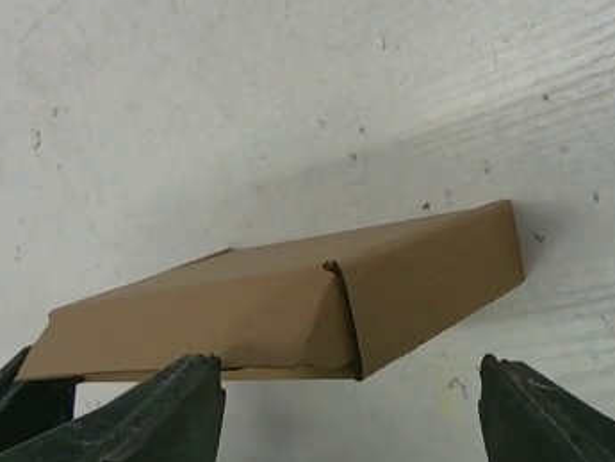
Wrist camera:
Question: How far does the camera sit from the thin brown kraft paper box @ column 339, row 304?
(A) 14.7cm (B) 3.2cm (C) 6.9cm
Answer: (A)

